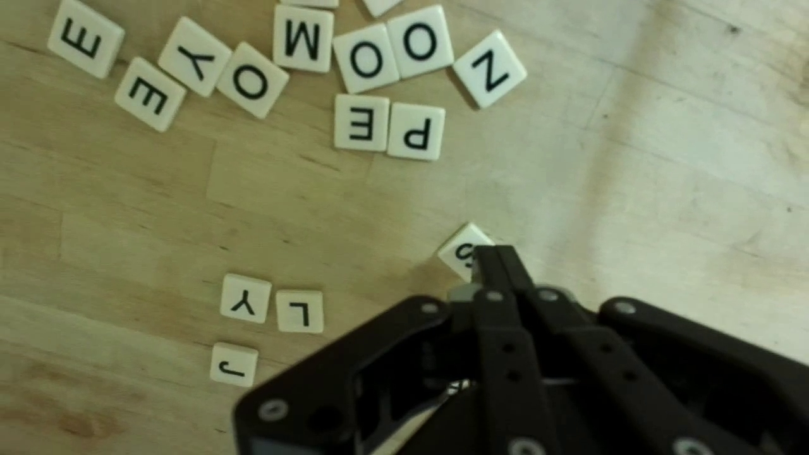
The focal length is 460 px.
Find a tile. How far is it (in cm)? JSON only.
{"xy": [194, 55], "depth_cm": 15.4}
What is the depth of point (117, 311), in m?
0.20
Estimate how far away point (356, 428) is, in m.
0.09
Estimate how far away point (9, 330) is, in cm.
20.0
